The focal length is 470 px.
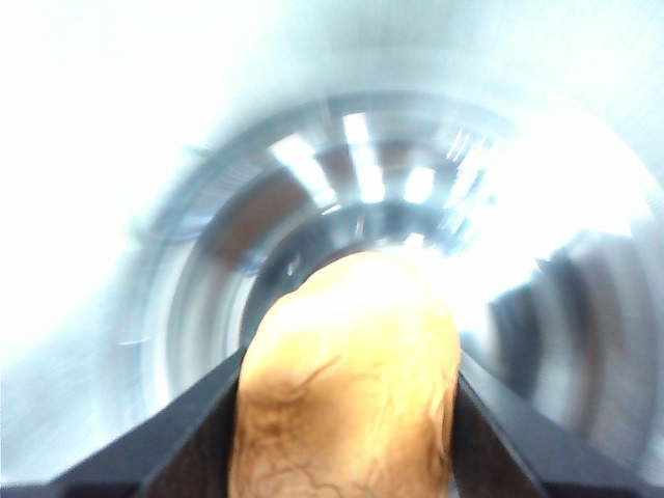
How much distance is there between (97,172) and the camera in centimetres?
41.1

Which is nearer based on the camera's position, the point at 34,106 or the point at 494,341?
the point at 494,341

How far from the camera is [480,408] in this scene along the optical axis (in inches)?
3.55

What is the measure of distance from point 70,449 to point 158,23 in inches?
14.76

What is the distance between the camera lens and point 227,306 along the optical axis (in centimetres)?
29.5

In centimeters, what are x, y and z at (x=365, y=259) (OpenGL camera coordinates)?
(0.6, -0.3, -11.1)

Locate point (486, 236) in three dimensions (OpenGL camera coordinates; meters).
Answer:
(0.086, 0.007, -0.278)

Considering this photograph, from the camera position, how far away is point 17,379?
0.374 metres

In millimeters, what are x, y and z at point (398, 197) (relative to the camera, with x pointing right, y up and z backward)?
(36, 31, -290)

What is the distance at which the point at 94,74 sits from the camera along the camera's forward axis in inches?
17.20

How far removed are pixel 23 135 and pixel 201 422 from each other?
0.456 m

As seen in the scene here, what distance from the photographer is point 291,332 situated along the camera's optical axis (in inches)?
3.83

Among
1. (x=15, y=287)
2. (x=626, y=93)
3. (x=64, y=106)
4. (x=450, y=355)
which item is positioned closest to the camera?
(x=450, y=355)

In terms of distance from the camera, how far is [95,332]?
37.5 cm

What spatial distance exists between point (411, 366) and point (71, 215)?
1.310 ft

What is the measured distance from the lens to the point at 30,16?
0.463 m

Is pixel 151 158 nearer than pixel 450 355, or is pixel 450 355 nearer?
pixel 450 355

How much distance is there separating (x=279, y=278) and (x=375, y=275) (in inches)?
8.33

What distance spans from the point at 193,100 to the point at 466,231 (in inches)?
10.80

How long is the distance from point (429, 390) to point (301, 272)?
0.222 metres

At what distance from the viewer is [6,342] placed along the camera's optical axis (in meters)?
0.383

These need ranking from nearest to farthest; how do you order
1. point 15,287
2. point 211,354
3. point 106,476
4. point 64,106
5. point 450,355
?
point 106,476, point 450,355, point 211,354, point 15,287, point 64,106

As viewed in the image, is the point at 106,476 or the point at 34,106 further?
the point at 34,106
